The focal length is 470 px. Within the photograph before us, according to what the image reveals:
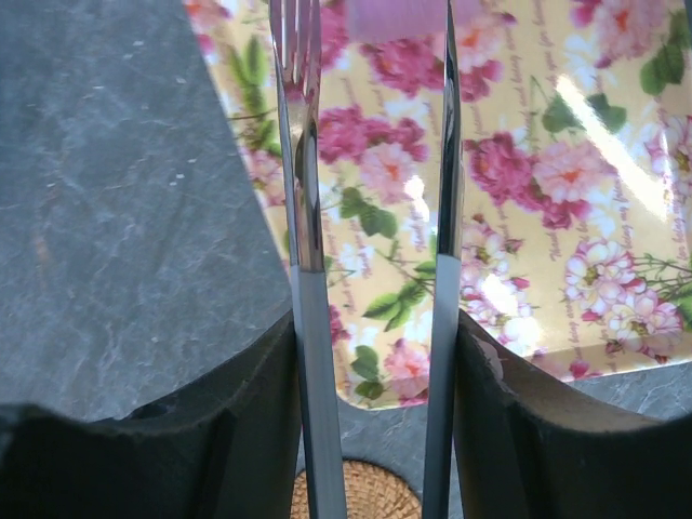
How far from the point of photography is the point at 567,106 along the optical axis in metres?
0.21

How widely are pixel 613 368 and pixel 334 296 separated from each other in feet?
0.51

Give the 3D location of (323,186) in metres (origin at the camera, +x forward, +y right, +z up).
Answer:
(0.262, -0.012, 0.040)

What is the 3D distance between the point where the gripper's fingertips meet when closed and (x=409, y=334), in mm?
129

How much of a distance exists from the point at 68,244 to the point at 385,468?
26.7cm

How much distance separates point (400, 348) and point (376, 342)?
1.5 cm

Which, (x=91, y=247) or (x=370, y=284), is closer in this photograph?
(x=370, y=284)

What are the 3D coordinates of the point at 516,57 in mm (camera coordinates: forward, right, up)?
(212, 80, 94)

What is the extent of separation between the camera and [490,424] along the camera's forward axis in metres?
0.09

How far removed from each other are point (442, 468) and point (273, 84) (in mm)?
213

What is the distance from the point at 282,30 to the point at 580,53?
0.15 metres

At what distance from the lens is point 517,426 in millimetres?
69

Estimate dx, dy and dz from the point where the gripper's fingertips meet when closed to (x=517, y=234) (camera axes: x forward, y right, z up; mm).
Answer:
(86, 79, 32)

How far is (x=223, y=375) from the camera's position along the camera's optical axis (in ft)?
0.31

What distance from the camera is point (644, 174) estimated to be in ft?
0.69

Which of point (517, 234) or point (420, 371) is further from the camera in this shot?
point (420, 371)

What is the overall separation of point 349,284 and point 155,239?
135 millimetres

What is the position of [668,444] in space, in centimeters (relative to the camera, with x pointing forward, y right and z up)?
(3.7, 2.7, -1.6)

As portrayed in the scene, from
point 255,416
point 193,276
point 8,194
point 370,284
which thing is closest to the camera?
point 255,416

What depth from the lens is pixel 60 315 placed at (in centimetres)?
36.3

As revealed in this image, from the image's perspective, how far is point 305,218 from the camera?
0.12 metres

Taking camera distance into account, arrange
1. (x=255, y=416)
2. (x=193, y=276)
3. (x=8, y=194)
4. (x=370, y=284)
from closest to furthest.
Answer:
1. (x=255, y=416)
2. (x=370, y=284)
3. (x=193, y=276)
4. (x=8, y=194)

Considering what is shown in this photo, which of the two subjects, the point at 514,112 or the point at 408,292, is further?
the point at 408,292

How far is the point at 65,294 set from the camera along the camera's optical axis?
0.35 m

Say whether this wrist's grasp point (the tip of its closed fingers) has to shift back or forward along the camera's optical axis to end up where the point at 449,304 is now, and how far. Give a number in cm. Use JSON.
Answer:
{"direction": "back", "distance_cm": 3.2}

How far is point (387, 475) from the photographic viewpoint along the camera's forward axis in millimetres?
306

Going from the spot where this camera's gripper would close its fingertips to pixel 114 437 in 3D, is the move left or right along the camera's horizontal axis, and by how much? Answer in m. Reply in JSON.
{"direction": "left", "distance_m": 0.031}
